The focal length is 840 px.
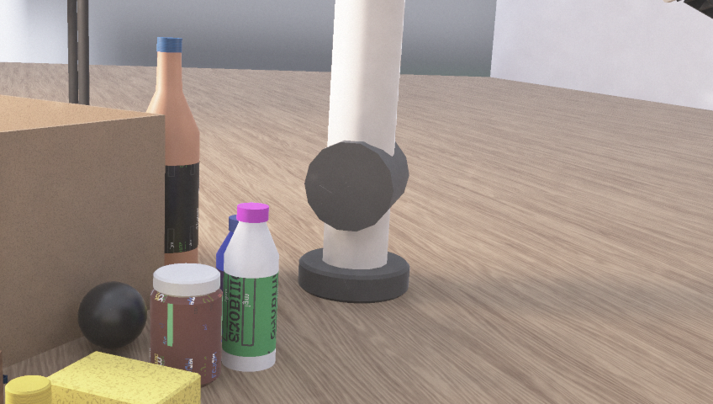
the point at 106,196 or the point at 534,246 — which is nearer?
the point at 106,196

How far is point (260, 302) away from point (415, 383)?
0.166m

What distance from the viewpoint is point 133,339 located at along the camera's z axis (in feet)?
2.731

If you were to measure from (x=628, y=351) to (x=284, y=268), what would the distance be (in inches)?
18.24

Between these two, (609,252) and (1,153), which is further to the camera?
(609,252)

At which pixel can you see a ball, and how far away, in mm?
[112,315], 808 mm

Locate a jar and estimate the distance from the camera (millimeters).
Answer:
(187, 320), 738 millimeters

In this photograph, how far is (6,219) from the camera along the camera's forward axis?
760 mm

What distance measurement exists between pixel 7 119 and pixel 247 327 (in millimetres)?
468

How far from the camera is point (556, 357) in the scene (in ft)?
2.899

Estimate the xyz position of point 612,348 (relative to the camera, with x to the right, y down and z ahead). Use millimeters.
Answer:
(278, 160, 916)

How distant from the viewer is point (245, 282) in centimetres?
78.6

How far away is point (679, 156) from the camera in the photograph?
2466 millimetres

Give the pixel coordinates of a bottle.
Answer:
(250, 293)

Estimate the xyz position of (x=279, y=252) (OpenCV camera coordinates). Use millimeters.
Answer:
(-112, 73, 1225)

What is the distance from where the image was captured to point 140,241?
0.929 m

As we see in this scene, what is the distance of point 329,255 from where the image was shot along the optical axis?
104.8cm

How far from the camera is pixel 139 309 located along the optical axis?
82.7cm

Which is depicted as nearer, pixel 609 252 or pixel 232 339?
pixel 232 339

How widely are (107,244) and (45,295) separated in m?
0.090
